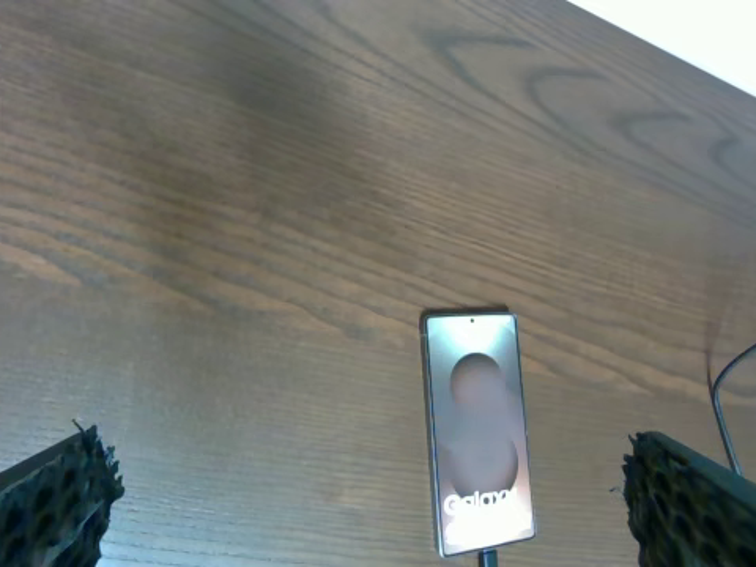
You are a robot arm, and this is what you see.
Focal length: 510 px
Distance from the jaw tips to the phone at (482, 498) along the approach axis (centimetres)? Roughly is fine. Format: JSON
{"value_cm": 18}
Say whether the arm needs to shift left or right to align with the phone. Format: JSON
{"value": "right"}
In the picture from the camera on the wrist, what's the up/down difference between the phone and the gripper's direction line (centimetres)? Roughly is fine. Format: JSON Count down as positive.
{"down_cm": 21}
